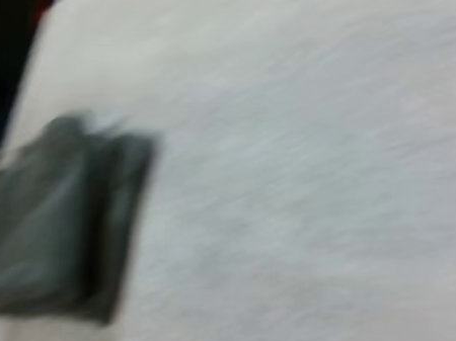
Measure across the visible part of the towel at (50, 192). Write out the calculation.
True size ≈ 16.0 cm
Opposite edges: (20, 316), (69, 115)
Apparent size = √((69 - 20)² + (316 - 115)²) = 207 px
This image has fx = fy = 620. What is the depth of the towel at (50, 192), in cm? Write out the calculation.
Depth = focal length × true size / apparent size = 620 × 16.0 / 207 = 47.9 cm
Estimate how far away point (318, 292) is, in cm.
37.2
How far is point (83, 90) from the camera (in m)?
0.591
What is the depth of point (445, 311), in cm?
31.7
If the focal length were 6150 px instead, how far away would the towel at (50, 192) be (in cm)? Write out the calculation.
Depth = focal length × true size / apparent size = 6150 × 16.0 / 207 = 475.4 cm
